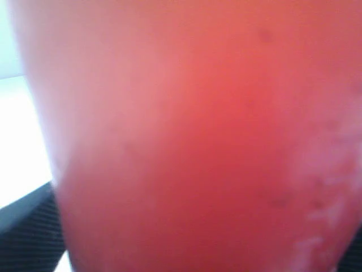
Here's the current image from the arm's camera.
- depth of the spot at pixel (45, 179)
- The spot at pixel (45, 179) sits about 17.3 centimeters away.
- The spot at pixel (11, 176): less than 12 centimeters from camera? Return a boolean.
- False
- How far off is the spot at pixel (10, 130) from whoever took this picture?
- Approximately 21.3 centimeters.
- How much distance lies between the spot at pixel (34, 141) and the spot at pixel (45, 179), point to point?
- About 4.5 centimeters.
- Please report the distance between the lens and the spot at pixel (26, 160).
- Roughly 18.6 centimeters from the viewpoint.
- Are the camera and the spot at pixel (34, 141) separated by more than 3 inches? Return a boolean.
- True
